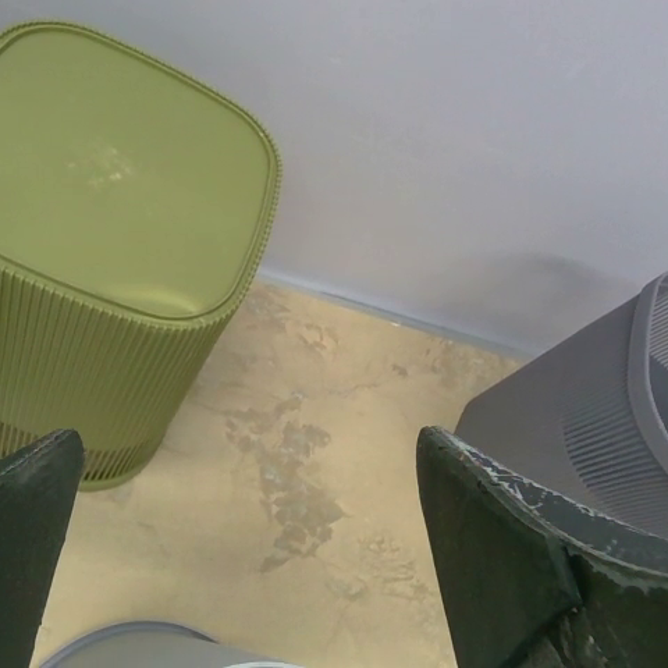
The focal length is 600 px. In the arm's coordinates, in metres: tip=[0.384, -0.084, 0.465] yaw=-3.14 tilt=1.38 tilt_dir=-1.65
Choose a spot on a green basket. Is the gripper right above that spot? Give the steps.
Green basket: at (89, 174)
Going straight down, the gripper lands at: (49, 610)
Offset right in the image: about -0.049 m (as if seen from straight overhead; perspective puts the point's pixel right of the landing spot)
Offset up in the image: about 0.203 m
Image right, in the arm's axes = (cos(yaw), sin(yaw)) = (cos(-3.14), sin(-3.14)) = (-1.000, -0.002)
Image up, in the arm's axes = (-sin(yaw), cos(yaw)) = (0.002, -1.000)
Move = offset right * image right + offset up * image up = -0.049 * (-1.000, -0.002) + 0.203 * (0.002, -1.000) = (0.049, -0.203) m
New position = tip + move = (0.384, -0.084) + (0.049, -0.203) = (0.433, -0.287) m
Length of the move = sqrt(0.049^2 + (-0.203)^2) = 0.209 m
Lined up (within 0.02 m)? 0.209 >= 0.02, so no
